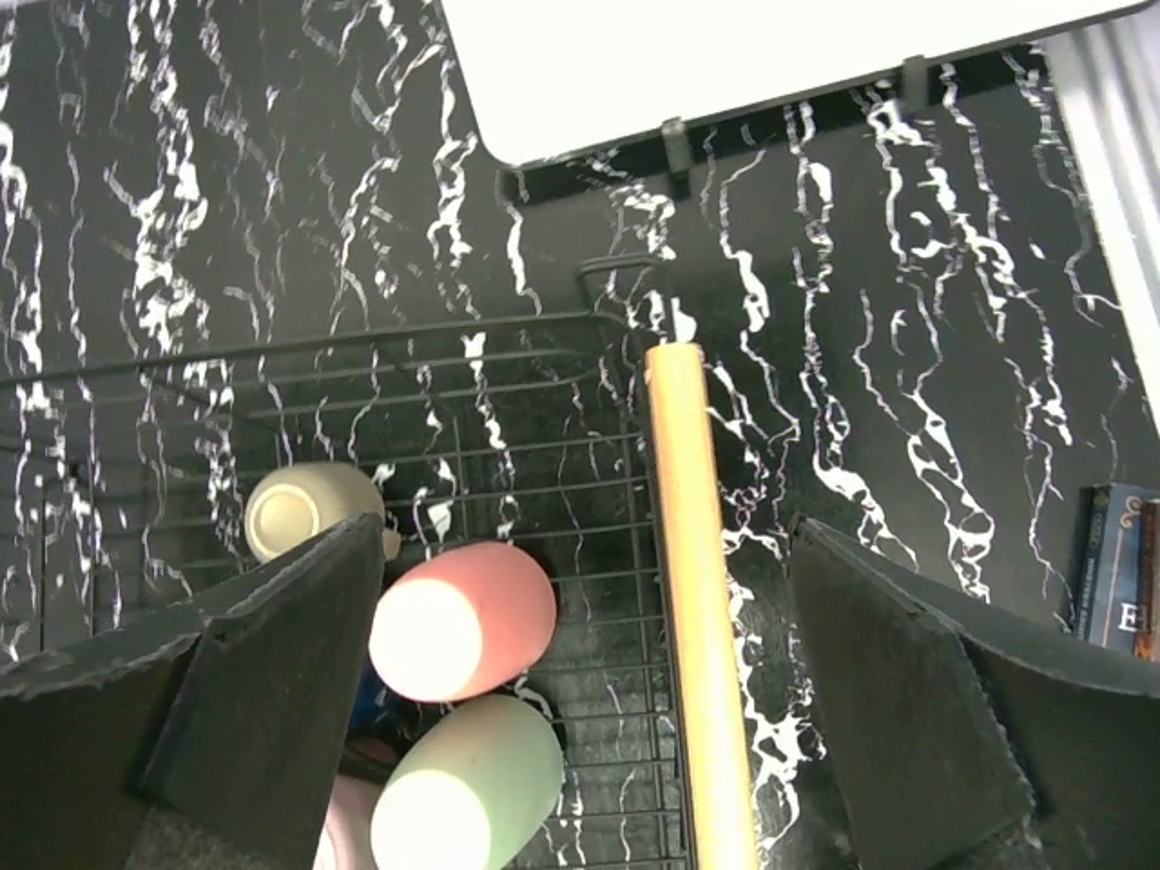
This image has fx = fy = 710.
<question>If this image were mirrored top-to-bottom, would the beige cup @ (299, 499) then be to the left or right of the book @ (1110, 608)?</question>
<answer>left</answer>
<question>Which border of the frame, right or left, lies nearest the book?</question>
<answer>right</answer>
